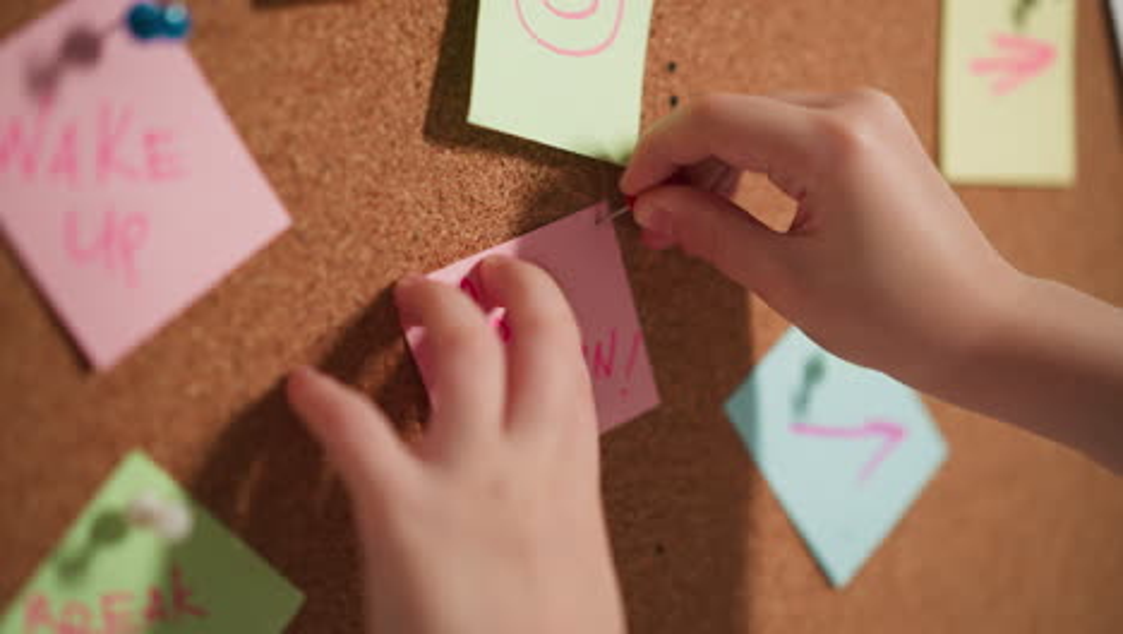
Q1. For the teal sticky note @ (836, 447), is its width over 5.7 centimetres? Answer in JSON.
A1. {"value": true}

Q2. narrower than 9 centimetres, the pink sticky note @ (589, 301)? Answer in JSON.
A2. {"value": true}

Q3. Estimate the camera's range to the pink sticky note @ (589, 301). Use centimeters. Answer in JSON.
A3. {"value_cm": 28.7}

